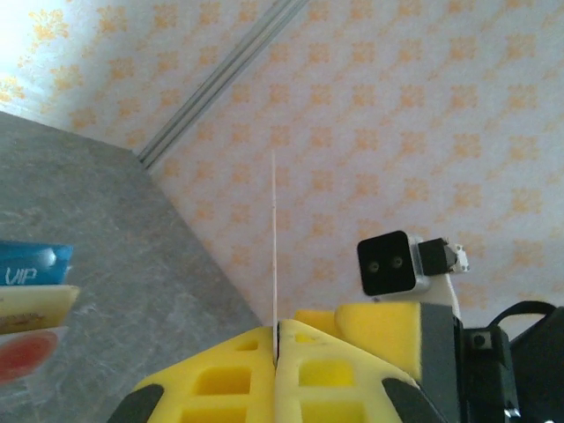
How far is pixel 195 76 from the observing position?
776mm

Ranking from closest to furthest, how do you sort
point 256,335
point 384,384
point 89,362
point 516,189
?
point 384,384, point 256,335, point 89,362, point 516,189

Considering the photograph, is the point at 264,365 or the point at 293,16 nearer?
the point at 264,365

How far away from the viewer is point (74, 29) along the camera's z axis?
53.0 centimetres

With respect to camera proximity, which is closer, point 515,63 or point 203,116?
point 515,63

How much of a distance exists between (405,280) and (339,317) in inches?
3.62

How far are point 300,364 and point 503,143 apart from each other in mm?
717

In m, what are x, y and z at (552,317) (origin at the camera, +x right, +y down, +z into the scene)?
(0.181, 0.070, 0.227)

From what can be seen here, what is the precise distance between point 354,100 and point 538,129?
1.107ft

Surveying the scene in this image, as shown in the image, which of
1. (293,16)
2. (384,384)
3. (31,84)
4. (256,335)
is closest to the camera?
(384,384)

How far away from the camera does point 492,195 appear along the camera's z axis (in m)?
0.636

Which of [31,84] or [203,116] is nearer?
[31,84]

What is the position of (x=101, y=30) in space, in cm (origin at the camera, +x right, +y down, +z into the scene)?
(-28.6, -29.6, 55.9)

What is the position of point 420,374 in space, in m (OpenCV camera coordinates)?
(0.056, 0.064, 0.135)

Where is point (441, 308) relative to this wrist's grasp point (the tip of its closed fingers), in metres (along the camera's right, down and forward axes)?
(0.077, 0.011, 0.071)

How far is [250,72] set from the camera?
0.802 m

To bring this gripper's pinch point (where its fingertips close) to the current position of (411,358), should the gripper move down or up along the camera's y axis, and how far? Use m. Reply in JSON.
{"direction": "down", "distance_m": 0.024}

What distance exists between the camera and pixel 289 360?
69 millimetres

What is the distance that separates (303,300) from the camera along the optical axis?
733 millimetres

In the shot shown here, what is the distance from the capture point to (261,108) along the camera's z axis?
2.590 ft

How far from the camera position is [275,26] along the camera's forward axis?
765 millimetres

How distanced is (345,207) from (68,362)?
0.537m

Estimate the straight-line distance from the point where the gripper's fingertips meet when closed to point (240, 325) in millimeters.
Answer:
574

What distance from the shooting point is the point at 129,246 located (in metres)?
0.552

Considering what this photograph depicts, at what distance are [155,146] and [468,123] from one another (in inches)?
27.06

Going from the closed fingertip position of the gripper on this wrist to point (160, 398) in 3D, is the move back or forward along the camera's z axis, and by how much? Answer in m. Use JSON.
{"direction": "back", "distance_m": 0.036}

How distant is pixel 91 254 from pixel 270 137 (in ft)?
1.476
